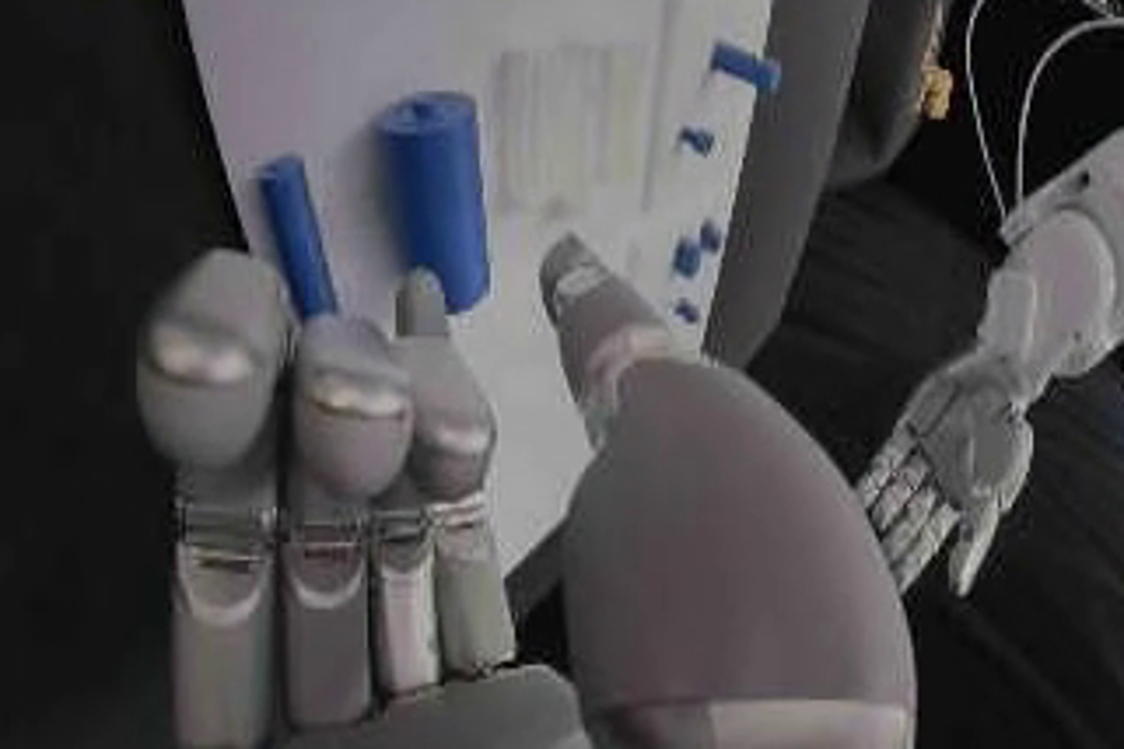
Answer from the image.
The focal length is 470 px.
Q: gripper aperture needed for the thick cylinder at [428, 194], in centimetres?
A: roughly 3.1 centimetres
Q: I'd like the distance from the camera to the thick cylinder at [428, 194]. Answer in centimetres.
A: roughly 14.1 centimetres
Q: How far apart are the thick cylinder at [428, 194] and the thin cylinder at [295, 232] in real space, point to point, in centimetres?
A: roughly 4.2 centimetres
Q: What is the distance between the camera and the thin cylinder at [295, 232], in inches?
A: roughly 5.0 inches
